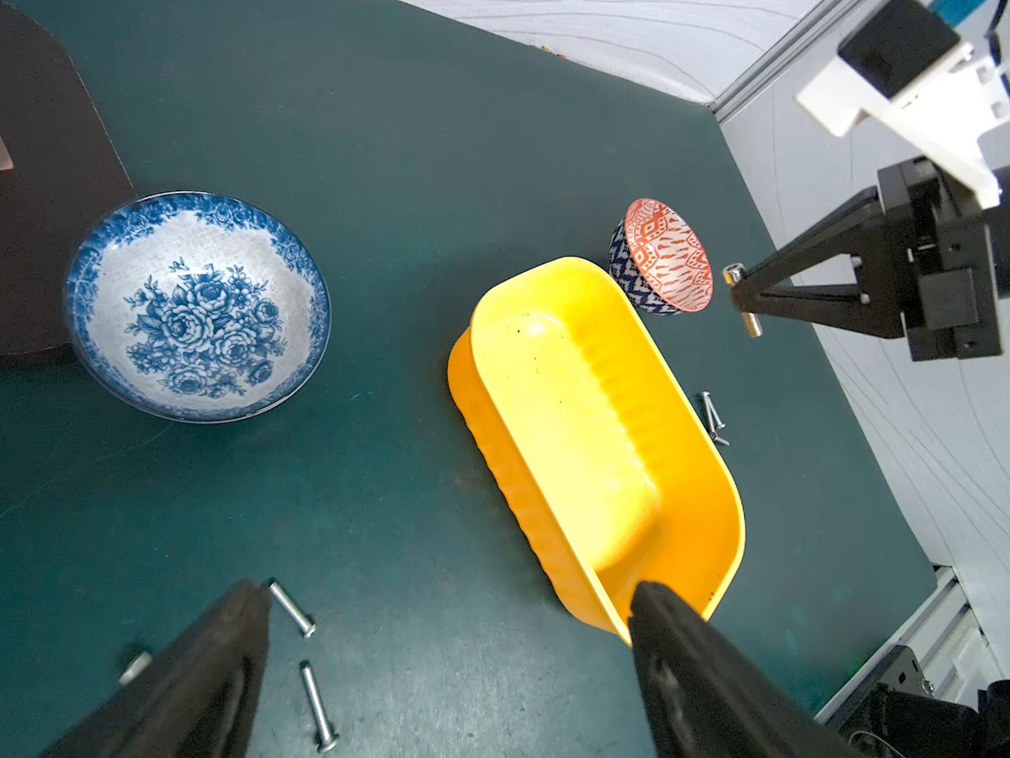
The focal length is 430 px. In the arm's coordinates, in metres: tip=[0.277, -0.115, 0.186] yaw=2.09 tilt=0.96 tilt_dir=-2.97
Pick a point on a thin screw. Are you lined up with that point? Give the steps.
Thin screw: pixel (303, 619)
Going straight down, the gripper lands at: (317, 580)
Gap right in the picture ≈ -0.005 m
Gap up in the picture ≈ -0.018 m
Picture right, in the arm's axes = (cos(yaw), sin(yaw)) = (cos(2.09), sin(2.09)) = (-0.496, 0.868)
Picture up, in the arm's axes = (-sin(yaw), cos(yaw)) = (-0.868, -0.496)
Move = gap right × picture right + gap up × picture up = -0.005 × (-0.496, 0.868) + (-0.018) × (-0.868, -0.496) = (0.018, 0.005) m
New position = tip + move = (0.277, -0.115) + (0.018, 0.005) = (0.295, -0.110) m
Distance to move = √(0.018² + 0.005²) = 0.019 m
Lined up (within 0.02 m)? 0.019 < 0.02, so yes
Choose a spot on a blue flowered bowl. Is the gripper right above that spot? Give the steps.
Blue flowered bowl: pixel (199, 304)
Going straight down, the gripper lands at: (317, 580)
Gap right in the picture ≈ -0.086 m
Gap up in the picture ≈ 0.137 m
Picture right, in the arm's axes = (cos(yaw), sin(yaw)) = (cos(2.09), sin(2.09)) = (-0.496, 0.868)
Picture up, in the arm's axes = (-sin(yaw), cos(yaw)) = (-0.868, -0.496)
Move = gap right × picture right + gap up × picture up = -0.086 × (-0.496, 0.868) + 0.137 × (-0.868, -0.496) = (-0.076, -0.143) m
New position = tip + move = (0.277, -0.115) + (-0.076, -0.143) = (0.201, -0.258) m
Distance to move = √((-0.076)² + (-0.143)²) = 0.162 m
Lined up (within 0.02 m)? 0.162 ≥ 0.02, so no
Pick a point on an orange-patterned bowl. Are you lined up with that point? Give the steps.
Orange-patterned bowl: pixel (678, 275)
Going straight down, the gripper lands at: (317, 580)
Gap right in the picture ≈ 0.325 m
Gap up in the picture ≈ 0.264 m
Picture right, in the arm's axes = (cos(yaw), sin(yaw)) = (cos(2.09), sin(2.09)) = (-0.496, 0.868)
Picture up, in the arm's axes = (-sin(yaw), cos(yaw)) = (-0.868, -0.496)
Move = gap right × picture right + gap up × picture up = 0.325 × (-0.496, 0.868) + 0.264 × (-0.868, -0.496) = (-0.390, 0.151) m
New position = tip + move = (0.277, -0.115) + (-0.390, 0.151) = (-0.113, 0.036) m
Distance to move = √((-0.390)² + 0.151²) = 0.418 m
Lined up (within 0.02 m)? 0.418 ≥ 0.02, so no
